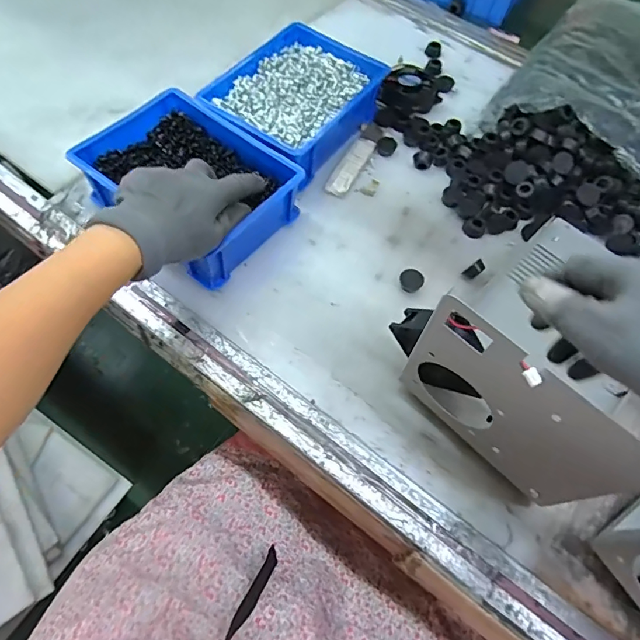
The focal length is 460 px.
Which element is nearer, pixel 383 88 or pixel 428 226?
pixel 428 226

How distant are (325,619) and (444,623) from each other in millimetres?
121

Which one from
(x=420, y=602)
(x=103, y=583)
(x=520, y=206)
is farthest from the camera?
(x=520, y=206)

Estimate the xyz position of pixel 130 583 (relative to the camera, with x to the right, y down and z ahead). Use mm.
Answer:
(-169, 234, 413)

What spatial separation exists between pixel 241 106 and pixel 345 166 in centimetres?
13.7

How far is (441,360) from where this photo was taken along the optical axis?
1.122ft

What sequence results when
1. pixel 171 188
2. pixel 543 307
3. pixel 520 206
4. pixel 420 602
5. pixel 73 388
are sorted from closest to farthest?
pixel 543 307 → pixel 171 188 → pixel 420 602 → pixel 520 206 → pixel 73 388

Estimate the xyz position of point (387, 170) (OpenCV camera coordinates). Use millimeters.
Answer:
(81, -181, 559)

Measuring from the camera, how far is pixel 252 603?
0.417 metres

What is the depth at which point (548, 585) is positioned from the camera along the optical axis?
1.206ft

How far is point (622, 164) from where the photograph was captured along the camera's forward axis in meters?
0.505

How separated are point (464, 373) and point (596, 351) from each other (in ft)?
0.325

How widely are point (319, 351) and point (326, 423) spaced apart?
71 millimetres

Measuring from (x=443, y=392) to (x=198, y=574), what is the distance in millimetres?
286

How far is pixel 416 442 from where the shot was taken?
1.342 feet

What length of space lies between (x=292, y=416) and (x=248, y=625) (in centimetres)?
18.9

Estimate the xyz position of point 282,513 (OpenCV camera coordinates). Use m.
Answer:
(-0.041, 0.213, 0.510)

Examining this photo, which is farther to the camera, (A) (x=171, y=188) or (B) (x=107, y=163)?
(B) (x=107, y=163)

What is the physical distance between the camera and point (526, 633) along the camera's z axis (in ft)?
1.138

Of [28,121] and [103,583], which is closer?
[103,583]

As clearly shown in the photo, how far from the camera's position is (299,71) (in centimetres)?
56.8

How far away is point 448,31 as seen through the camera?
2.293ft

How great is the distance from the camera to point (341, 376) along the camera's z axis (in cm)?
43.6
